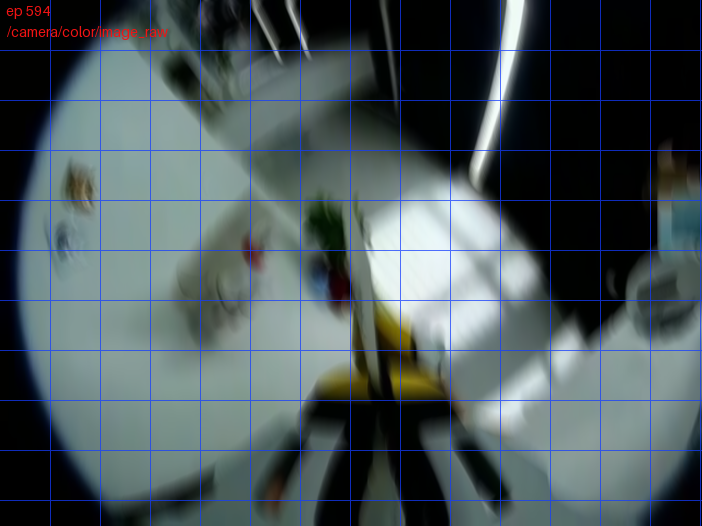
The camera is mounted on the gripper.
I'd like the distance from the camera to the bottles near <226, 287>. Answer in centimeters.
23 cm
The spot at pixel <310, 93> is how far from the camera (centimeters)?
211 cm
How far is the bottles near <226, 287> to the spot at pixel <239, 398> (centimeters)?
15 cm
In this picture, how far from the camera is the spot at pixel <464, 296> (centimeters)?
225 cm
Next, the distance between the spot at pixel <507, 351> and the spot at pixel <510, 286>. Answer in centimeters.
69 cm
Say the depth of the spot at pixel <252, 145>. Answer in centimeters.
232 cm
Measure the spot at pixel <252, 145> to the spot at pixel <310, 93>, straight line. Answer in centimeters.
96 cm
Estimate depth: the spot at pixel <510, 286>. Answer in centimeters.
219 cm
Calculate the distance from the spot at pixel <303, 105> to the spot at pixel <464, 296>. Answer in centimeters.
290 cm
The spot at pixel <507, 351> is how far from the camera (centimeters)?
202 cm
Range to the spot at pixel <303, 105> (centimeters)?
222 cm
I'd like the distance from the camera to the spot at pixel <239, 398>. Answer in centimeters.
24 cm
